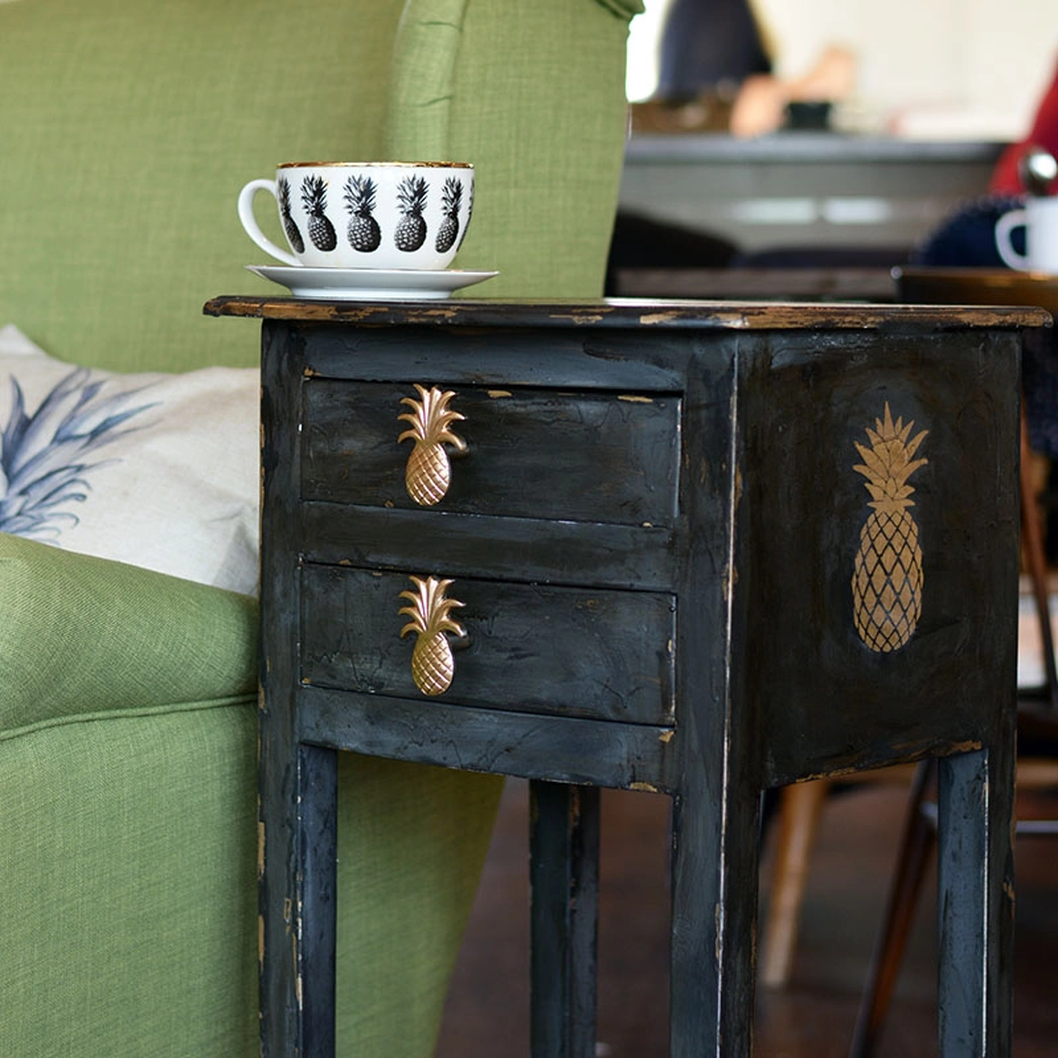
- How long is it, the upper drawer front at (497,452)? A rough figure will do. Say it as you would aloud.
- Twenty-two centimetres.
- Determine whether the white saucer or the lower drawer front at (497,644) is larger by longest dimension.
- The lower drawer front.
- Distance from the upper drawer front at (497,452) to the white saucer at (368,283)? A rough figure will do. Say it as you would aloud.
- Sixteen centimetres.
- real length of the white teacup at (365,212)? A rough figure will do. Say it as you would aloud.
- Fourteen centimetres.
